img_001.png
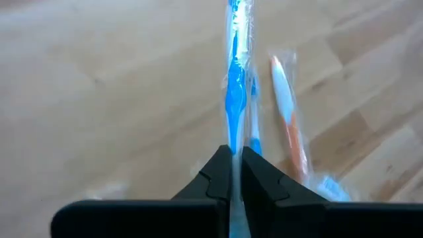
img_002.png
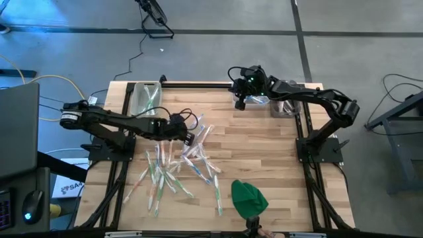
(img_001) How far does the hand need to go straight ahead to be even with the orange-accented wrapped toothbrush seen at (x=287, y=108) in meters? 0.098
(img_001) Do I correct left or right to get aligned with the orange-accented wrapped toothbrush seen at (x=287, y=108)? right
